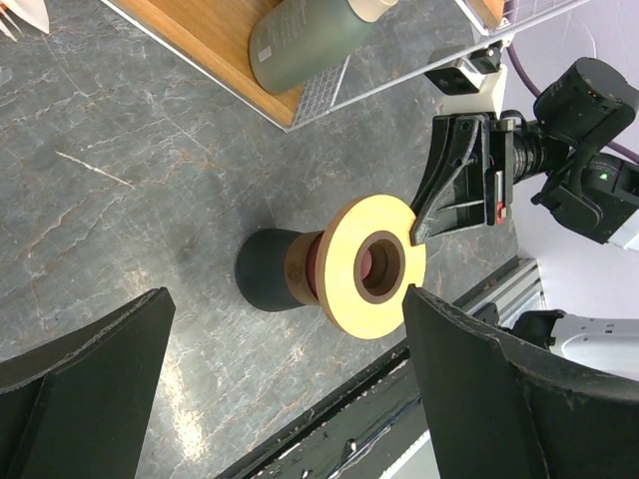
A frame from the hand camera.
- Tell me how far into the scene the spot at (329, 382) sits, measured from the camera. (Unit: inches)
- 20.6 inches
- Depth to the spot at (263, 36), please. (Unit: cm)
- 43.5 centimetres
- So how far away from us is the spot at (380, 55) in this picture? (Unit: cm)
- 63.4 centimetres
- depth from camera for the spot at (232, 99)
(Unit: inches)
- 18.0 inches
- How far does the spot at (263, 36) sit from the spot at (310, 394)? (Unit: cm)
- 39.7 centimetres
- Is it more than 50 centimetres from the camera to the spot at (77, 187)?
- no
